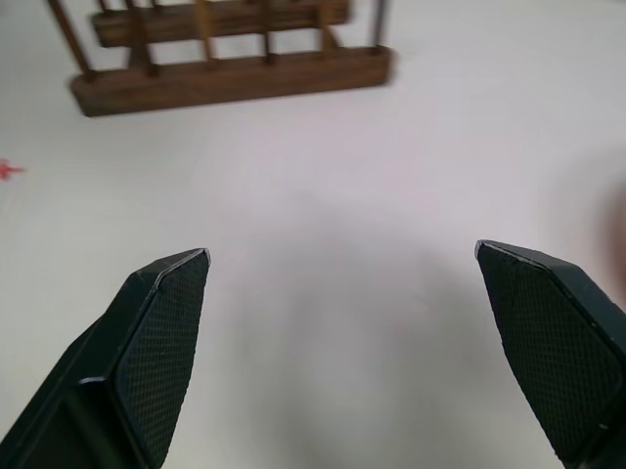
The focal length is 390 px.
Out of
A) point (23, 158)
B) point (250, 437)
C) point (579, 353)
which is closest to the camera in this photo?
point (579, 353)

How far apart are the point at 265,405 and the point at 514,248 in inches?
3.75

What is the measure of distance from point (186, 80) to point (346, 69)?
10.8 centimetres

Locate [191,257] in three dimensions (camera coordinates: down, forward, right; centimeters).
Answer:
(0.5, 9.1, -2.8)

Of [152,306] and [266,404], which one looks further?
[266,404]

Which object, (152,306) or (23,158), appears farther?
(23,158)

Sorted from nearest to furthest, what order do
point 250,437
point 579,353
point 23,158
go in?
point 579,353
point 250,437
point 23,158

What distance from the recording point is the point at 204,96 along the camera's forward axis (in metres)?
0.255

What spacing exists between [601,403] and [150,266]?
8.3 cm

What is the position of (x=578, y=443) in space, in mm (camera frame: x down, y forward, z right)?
(35, 64, 45)

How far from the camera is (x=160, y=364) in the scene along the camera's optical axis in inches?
2.76

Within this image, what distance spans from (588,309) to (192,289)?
0.258 ft

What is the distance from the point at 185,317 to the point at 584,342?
7.5 centimetres

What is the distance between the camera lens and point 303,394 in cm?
14.0

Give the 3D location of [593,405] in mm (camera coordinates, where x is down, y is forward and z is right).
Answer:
(27, 61, 45)

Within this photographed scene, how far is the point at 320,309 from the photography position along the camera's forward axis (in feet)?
0.523

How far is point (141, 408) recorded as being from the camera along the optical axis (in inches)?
2.47

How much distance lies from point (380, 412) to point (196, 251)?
0.087 metres

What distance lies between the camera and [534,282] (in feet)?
0.252

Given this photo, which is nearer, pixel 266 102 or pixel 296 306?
pixel 296 306

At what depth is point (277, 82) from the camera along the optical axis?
10.22 inches

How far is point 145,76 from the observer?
251mm

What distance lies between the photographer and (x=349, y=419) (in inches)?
5.31
